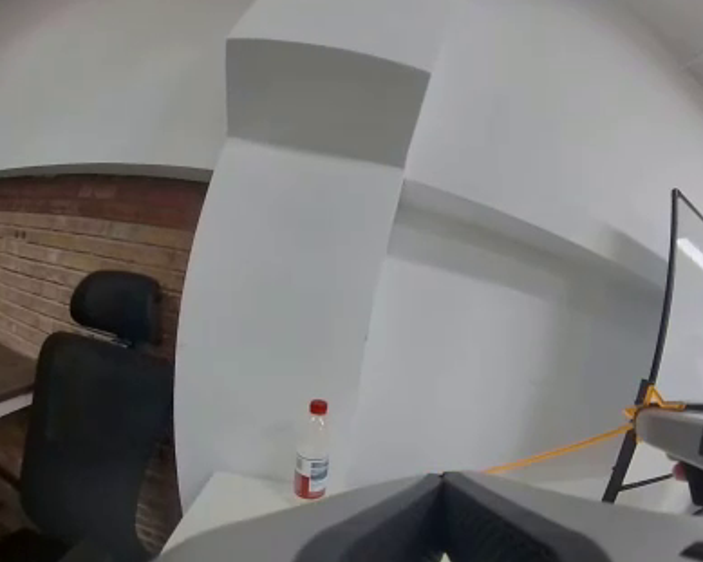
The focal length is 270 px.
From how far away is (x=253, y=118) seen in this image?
0.53 meters

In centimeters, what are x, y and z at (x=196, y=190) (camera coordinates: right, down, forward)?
(-42.7, -25.5, 74.6)

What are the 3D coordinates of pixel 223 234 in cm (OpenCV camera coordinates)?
(-25.2, -9.7, 54.9)

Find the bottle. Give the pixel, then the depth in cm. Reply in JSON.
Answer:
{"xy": [311, 450], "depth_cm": 41.8}

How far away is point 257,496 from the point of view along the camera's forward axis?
0.43 meters

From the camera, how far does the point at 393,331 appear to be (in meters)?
0.69

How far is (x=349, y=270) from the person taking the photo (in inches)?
20.93

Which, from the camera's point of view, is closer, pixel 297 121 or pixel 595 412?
pixel 297 121

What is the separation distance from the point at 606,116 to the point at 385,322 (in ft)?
3.19

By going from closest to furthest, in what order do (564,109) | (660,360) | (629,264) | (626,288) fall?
(660,360), (629,264), (564,109), (626,288)

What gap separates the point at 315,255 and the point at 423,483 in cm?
48.0

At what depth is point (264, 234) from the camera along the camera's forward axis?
0.55m

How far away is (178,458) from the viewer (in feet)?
1.65

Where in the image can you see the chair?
(93, 411)

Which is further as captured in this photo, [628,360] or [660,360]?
[628,360]

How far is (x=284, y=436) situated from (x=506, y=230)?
2.403 ft

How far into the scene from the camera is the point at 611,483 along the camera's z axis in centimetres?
34.1

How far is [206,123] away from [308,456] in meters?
0.76

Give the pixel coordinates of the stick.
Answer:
[593,440]

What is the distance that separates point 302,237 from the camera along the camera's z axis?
1.774 ft
